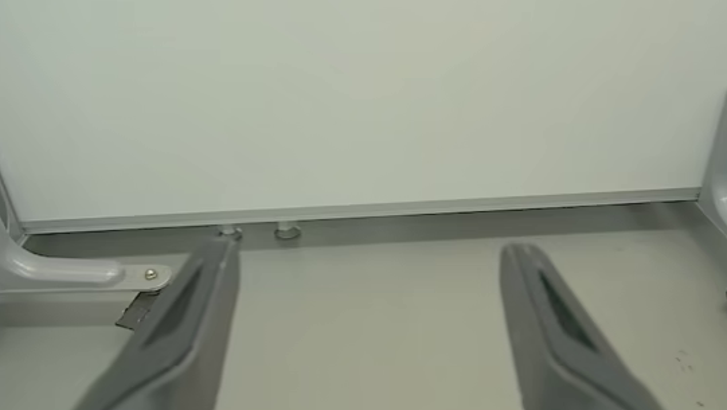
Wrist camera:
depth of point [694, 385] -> 0.739 meters from the camera.
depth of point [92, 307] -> 0.838 meters from the camera.
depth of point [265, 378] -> 0.772 meters from the camera.
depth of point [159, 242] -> 0.993 meters from the camera.
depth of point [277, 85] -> 0.844 meters from the camera.
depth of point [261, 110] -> 0.859 meters from the camera.
